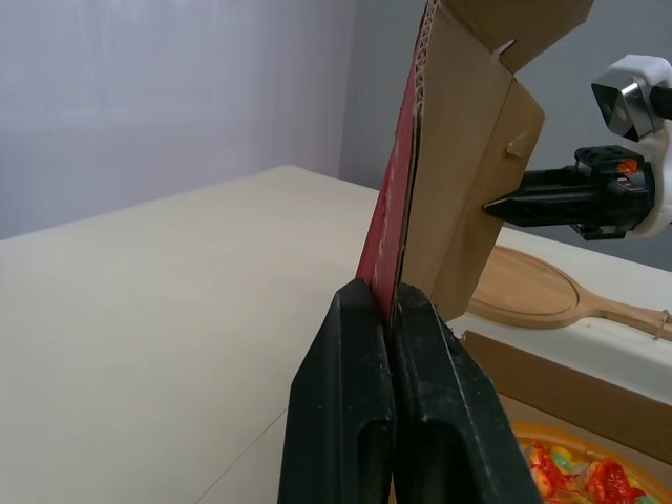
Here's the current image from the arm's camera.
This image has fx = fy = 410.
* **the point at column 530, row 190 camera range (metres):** 0.279
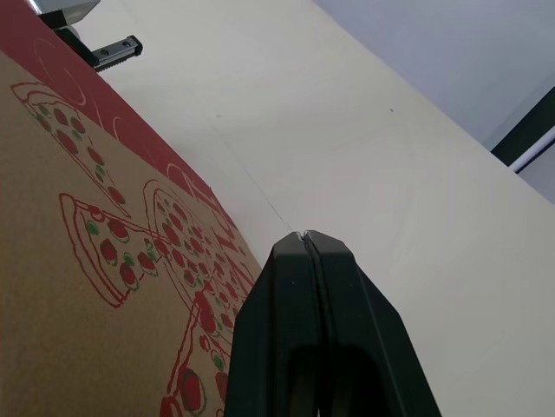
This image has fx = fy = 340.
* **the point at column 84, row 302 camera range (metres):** 0.084
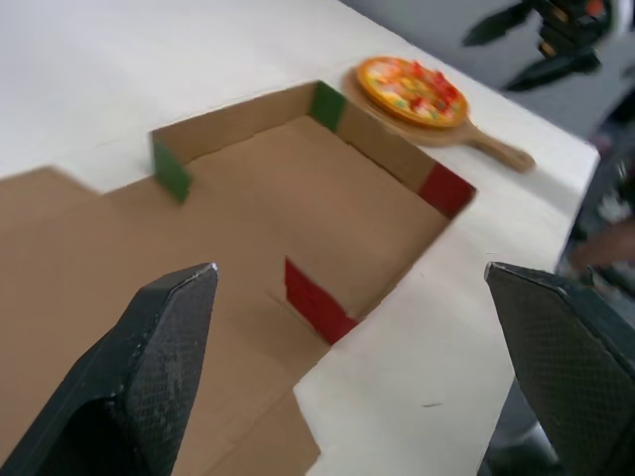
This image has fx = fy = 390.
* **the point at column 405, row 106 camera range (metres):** 0.511
